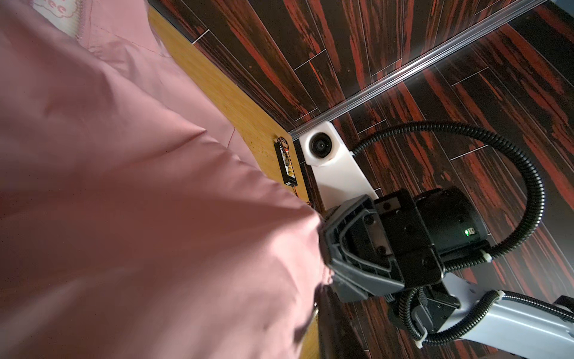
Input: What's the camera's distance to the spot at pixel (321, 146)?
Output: 0.185 meters
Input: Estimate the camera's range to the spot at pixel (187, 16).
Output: 0.441 meters
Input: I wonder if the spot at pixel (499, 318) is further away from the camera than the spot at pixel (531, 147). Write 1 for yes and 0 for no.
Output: 0
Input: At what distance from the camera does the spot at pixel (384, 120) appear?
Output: 0.770 meters
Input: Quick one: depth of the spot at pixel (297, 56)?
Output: 0.592 meters
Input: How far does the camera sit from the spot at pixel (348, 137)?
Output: 0.820 meters
